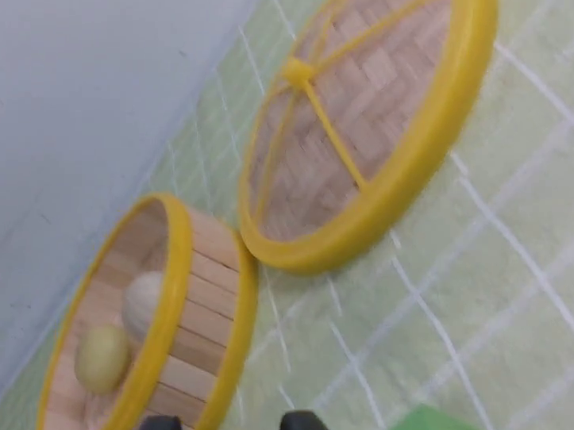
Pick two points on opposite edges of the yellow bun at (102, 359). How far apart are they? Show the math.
Real size ≈ 5.4 cm
Edges: (96, 393), (109, 324)
Size in pixels = √((109 - 96)² + (393 - 324)²) = 70 px
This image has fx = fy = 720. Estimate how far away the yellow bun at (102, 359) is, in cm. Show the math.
Distance = focal length × real size / size in pixels = 720 × 5.4 / 70 = 55.5 cm
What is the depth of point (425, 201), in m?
0.368
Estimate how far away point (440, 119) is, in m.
0.359
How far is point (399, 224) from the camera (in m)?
0.381
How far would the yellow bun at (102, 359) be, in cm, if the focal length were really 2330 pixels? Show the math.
Distance = focal length × real size / size in pixels = 2330 × 5.4 / 70 = 179.7 cm
